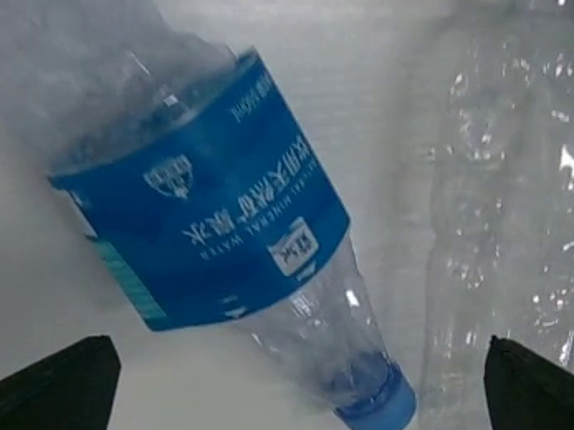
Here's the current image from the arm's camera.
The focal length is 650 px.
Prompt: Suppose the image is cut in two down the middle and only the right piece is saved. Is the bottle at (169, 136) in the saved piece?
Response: no

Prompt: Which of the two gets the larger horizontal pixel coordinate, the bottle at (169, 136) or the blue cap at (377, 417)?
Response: the blue cap

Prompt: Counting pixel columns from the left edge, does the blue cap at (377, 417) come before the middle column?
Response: no

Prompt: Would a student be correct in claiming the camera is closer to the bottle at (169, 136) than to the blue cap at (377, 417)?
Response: yes

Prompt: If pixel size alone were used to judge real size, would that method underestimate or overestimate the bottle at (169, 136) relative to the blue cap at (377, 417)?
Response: overestimate

